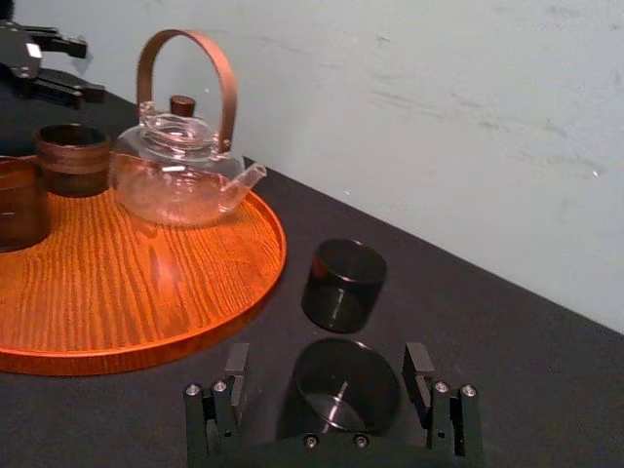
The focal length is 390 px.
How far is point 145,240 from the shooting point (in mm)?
382

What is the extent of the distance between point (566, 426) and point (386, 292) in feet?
0.619

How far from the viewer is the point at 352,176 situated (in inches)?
22.39

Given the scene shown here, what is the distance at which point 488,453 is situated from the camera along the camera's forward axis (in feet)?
0.883

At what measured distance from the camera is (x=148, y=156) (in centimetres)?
38.1

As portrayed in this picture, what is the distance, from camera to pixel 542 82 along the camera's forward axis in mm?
416

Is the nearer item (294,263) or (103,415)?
(103,415)

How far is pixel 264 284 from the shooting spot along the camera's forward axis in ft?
1.208

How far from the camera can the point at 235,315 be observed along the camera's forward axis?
0.994 ft

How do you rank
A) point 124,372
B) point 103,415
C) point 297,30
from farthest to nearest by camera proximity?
point 297,30 > point 124,372 > point 103,415

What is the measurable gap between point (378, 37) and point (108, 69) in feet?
1.864

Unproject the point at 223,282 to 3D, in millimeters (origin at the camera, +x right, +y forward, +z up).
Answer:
(-84, 357, -39)

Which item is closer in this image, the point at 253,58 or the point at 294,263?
the point at 294,263

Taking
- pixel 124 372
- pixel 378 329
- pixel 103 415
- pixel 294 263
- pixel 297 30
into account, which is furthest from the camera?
pixel 297 30

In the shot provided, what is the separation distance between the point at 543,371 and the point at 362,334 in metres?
0.177

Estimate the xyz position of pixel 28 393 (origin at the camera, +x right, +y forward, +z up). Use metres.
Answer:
(-0.175, 0.233, -0.094)

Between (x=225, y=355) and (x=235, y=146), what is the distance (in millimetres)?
447

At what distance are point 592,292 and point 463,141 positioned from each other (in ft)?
0.799

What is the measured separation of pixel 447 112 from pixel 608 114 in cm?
16.5

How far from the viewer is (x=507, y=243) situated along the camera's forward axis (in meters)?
0.494

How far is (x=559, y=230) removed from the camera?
0.460m

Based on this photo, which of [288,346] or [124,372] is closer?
[124,372]

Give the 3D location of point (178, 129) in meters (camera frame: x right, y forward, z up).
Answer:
(-0.138, 0.389, 0.113)
